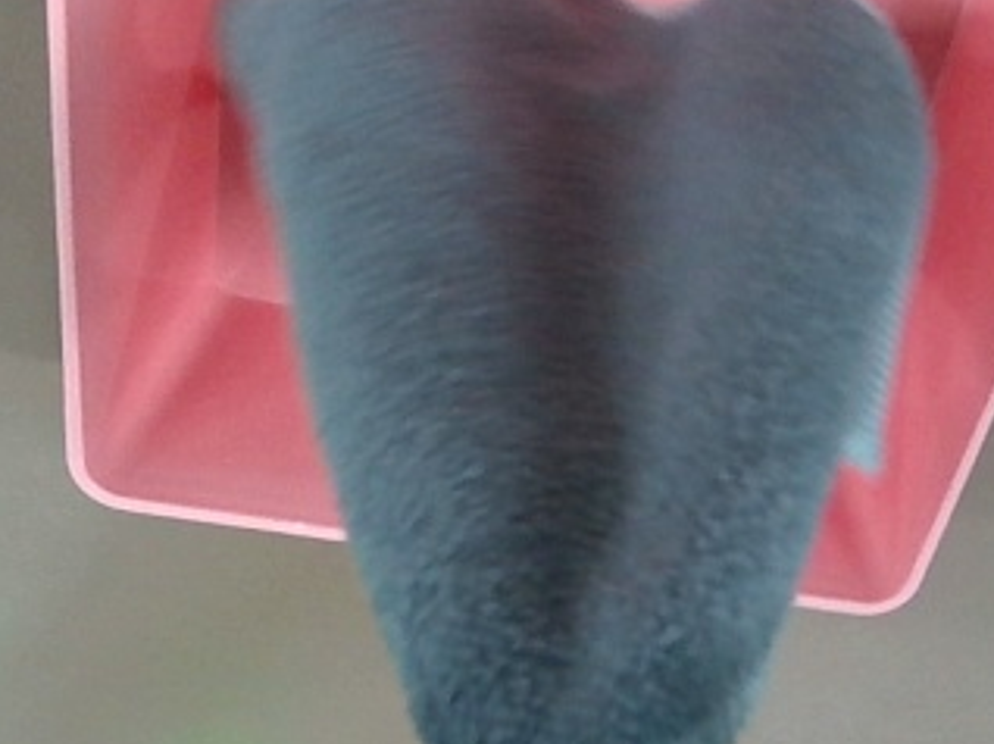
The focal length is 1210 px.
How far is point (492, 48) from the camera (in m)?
0.22
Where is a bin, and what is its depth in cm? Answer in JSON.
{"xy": [135, 39], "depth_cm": 30.2}
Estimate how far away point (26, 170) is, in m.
0.39
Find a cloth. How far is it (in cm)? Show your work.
Position in the image: (576, 414)
Endpoints: (329, 465), (899, 320)
Size in pixels = sqrt((899 - 329)^2 + (465 - 320)^2) = 588 px
Physical size ≈ 7.7 cm
Depth = focal length * physical size / size in pixels = 1210 * 7.7 / 588 = 15.8 cm
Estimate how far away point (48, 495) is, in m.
0.46
